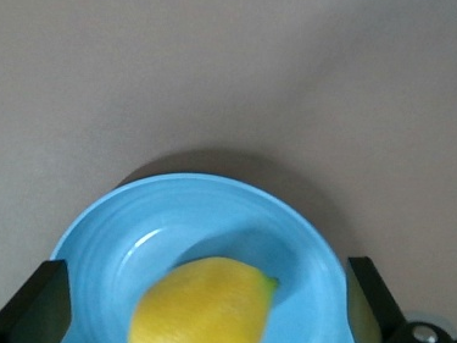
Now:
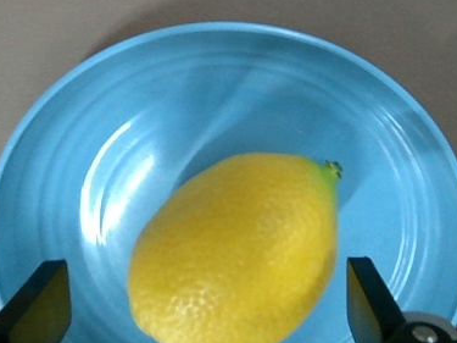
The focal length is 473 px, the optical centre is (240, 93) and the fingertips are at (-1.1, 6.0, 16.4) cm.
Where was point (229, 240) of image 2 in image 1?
[199, 312]
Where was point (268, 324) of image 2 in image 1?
out of view
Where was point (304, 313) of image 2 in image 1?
out of view
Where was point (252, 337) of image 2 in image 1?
out of view
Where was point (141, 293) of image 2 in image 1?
[140, 330]
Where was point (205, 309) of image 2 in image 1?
out of view
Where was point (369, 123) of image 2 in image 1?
[306, 257]
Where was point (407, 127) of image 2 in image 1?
[328, 266]
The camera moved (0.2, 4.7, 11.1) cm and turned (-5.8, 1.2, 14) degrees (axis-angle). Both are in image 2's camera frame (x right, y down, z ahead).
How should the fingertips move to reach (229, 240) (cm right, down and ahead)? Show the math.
Match in image 1: (199, 312)
Lens distortion: small, but the shift is too small to rely on once the turn is undone
Depth ≈ 15.5 cm
Right of the camera = (x - centre x) * depth / focal length = (229 - 240) * 15.5 / 473 = -0.4 cm
Down from the camera = (y - centre y) * depth / focal length = (240 - 93) * 15.5 / 473 = 4.8 cm
Offset = (right, down, depth) - fingertips = (-0.4, 4.8, 15.5) - (-1.1, 6.0, 16.4) = (0.7, -1.2, -0.9) cm
Between the fingers? maybe
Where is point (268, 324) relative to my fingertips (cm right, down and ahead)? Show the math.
Match in image 1: out of view, so can't triangulate
Depth ≈ 15.6 cm
Right of the camera = (x - centre x) * depth / focal length = (268 - 240) * 15.6 / 473 = 0.9 cm
Down from the camera = (y - centre y) * depth / focal length = (324 - 93) * 15.6 / 473 = 7.6 cm
Offset = (right, down, depth) - fingertips = (0.9, 7.6, 15.6) - (-1.1, 6.0, 16.4) = (2.0, 1.6, -0.8) cm
Between the fingers? maybe
